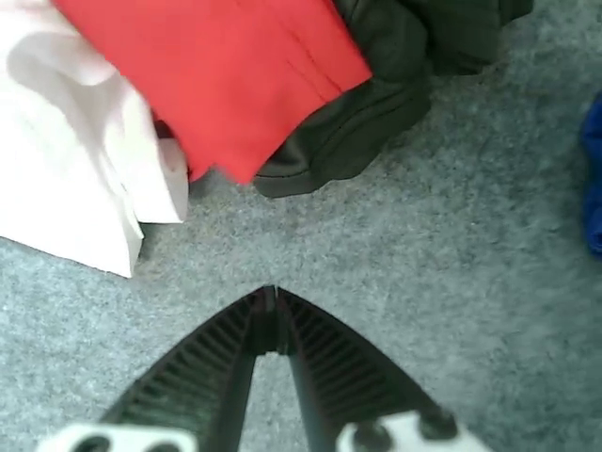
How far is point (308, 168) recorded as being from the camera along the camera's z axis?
0.16m

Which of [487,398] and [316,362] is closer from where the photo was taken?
[316,362]

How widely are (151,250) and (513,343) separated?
166mm

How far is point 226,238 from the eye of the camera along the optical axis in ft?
0.62

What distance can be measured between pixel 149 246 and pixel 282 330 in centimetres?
9.8

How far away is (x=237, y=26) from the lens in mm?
111

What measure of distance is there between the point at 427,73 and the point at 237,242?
0.343ft

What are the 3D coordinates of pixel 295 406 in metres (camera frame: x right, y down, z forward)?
(0.002, 0.087, 0.203)

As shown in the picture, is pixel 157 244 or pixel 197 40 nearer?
pixel 197 40

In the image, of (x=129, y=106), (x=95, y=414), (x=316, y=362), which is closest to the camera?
(x=316, y=362)

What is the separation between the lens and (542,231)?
17.9cm

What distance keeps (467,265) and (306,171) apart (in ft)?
0.28

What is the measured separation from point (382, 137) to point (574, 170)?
3.14 inches

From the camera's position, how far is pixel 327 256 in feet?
0.62

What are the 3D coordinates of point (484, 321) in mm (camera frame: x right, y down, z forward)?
(85, 43, 188)

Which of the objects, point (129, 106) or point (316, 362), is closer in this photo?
point (316, 362)

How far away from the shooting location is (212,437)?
7.5cm

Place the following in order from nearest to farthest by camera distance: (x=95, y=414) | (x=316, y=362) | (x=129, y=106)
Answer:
1. (x=316, y=362)
2. (x=129, y=106)
3. (x=95, y=414)

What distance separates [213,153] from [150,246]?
0.07 m

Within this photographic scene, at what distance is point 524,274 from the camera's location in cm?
18.3

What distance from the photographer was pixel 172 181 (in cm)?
16.2

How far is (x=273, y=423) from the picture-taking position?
0.21m

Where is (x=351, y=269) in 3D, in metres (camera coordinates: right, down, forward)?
(0.027, 0.021, 0.189)
